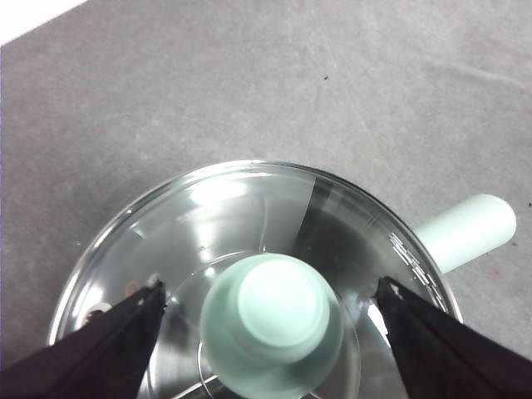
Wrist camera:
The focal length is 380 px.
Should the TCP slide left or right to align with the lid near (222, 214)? left
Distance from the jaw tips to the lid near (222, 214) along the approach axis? 2.6 inches
